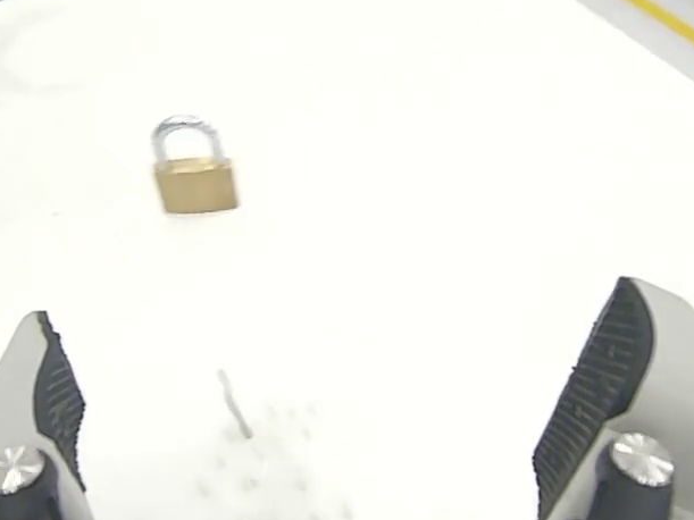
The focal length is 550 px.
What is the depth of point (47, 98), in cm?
38.3
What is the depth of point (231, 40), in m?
0.42
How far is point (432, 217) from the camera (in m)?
0.31
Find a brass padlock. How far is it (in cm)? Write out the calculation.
Pixel: (192, 185)
Opposite edges: (154, 171), (227, 159)
Apparent size = √((227 - 154)² + (171 - 159)²) = 74 px
Actual size ≈ 4.0 cm
Distance from the camera = focal length · actual size / apparent size = 550 · 4.0 / 74 = 29.7 cm
